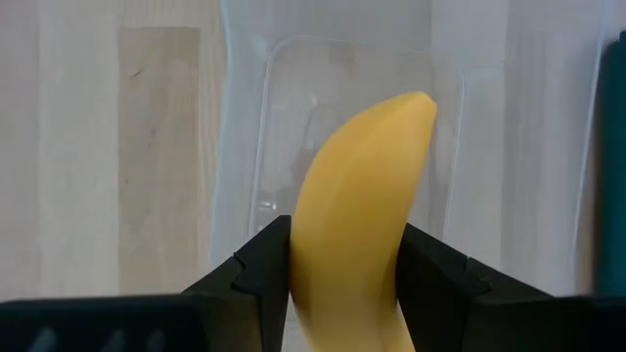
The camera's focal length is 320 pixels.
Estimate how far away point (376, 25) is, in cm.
18.0
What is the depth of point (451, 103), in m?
0.18
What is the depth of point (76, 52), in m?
0.18
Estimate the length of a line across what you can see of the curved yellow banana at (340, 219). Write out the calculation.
Actual span ≈ 2.6 cm
Edges: (294, 215), (404, 225)
Span in pixels = √((404 − 294)² + (225 − 215)²) = 110 px
